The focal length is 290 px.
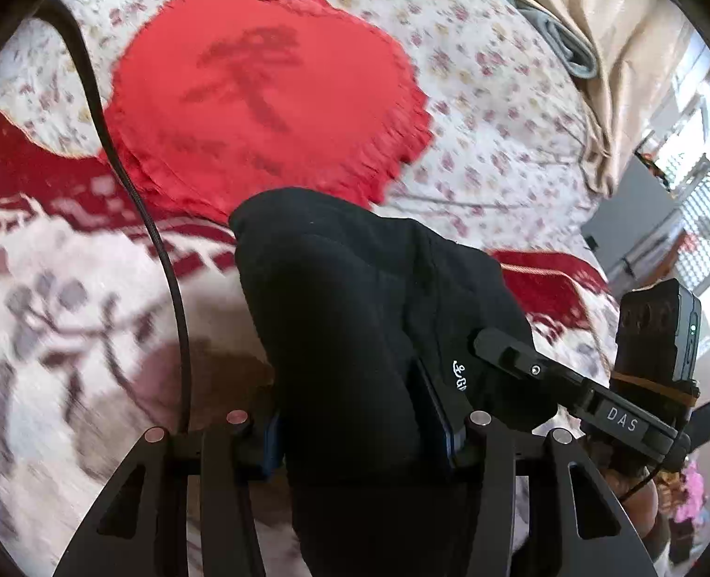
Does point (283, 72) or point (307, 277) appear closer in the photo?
point (307, 277)

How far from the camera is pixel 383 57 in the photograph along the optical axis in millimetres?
261

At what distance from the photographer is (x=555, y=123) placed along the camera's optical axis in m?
0.47

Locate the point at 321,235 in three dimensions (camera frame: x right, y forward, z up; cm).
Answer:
(-1.4, 11.7, 2.2)

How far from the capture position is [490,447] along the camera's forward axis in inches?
2.39

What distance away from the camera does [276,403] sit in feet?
0.29

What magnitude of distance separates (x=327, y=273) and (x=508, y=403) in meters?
0.13

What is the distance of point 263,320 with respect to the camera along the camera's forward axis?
0.354 feet

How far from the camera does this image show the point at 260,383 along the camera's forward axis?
172 millimetres

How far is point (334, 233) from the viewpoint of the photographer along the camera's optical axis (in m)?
0.12

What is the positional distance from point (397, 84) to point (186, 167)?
25.7cm

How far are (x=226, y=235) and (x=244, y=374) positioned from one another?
0.429 feet

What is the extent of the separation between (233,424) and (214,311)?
13.1 centimetres

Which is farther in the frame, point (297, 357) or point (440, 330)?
point (440, 330)

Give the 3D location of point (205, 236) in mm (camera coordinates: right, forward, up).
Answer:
(-129, 223, 46)

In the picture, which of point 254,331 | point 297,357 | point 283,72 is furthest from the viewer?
point 283,72

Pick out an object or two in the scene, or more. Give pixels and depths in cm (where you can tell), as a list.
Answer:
- folded black pants [361, 317]: 9.6 cm
- fleece blanket [81, 317]
- red round pillow [263, 107]: 22.7 cm

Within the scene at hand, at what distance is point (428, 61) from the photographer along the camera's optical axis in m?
0.36
